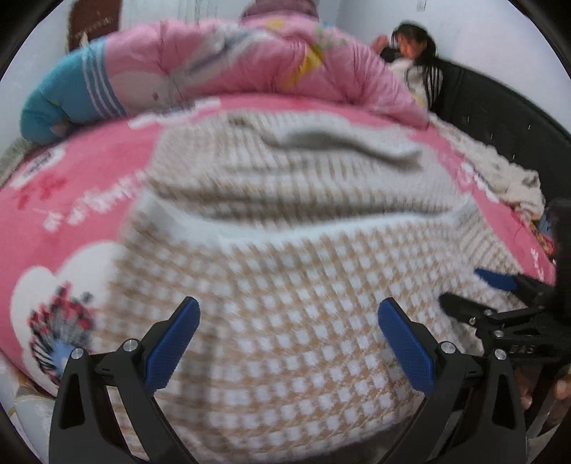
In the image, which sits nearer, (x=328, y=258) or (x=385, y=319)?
(x=385, y=319)

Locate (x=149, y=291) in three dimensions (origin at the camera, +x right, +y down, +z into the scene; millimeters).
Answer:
(-87, 32, 118)

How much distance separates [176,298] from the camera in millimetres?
123

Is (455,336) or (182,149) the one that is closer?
(455,336)

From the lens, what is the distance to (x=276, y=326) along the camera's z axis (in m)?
0.120

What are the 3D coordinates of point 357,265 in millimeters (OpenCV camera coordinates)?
(48, 16, 142)

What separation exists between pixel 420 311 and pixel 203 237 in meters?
0.158

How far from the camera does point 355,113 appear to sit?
54.7cm

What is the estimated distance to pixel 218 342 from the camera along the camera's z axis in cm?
11.2

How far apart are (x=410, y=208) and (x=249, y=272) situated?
16.8 cm

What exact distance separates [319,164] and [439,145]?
1.943 ft

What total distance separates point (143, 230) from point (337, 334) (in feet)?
0.490

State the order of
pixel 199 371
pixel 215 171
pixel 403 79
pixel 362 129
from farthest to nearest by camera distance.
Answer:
1. pixel 403 79
2. pixel 362 129
3. pixel 215 171
4. pixel 199 371

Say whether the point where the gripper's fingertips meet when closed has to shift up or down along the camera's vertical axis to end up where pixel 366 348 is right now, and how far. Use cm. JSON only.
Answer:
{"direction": "down", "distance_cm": 2.8}

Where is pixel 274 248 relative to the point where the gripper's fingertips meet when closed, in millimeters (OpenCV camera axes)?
(-7, -29, 16)

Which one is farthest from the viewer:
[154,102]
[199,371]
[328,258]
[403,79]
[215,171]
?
[403,79]

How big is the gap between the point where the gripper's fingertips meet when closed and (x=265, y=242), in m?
0.040

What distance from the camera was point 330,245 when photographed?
150 mm

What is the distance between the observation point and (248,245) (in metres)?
0.146

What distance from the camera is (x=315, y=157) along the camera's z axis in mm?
211

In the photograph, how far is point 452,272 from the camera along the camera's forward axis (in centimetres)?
14.8

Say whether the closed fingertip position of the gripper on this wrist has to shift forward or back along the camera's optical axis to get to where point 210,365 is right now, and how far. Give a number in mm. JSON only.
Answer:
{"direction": "back", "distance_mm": 29}

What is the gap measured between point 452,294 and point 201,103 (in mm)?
646

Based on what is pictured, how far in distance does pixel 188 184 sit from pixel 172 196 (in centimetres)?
1.7

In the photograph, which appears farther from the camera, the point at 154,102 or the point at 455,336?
the point at 154,102

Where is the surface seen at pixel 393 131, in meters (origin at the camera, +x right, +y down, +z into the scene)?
(0.178, -0.179, 0.298)

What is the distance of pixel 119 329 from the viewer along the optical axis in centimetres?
9.3
